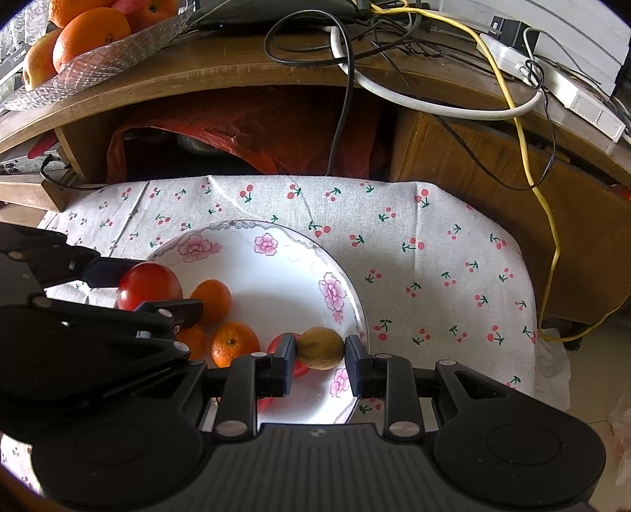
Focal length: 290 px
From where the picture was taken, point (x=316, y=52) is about 17.9 centimeters away.
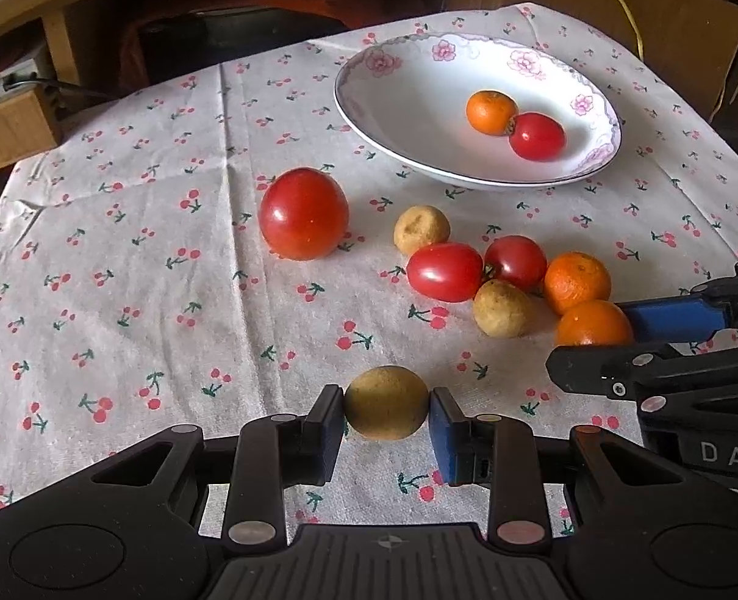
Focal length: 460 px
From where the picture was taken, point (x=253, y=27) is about 38.6 centimeters away.
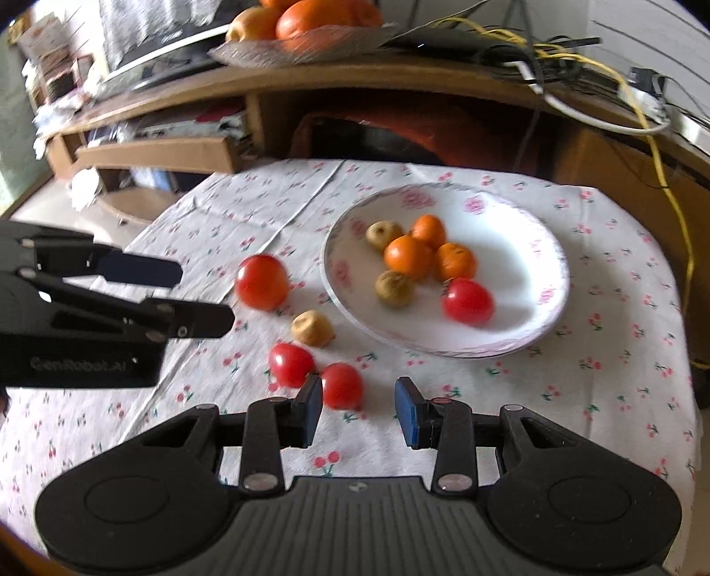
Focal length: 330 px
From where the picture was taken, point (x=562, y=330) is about 21.3 centimeters away.
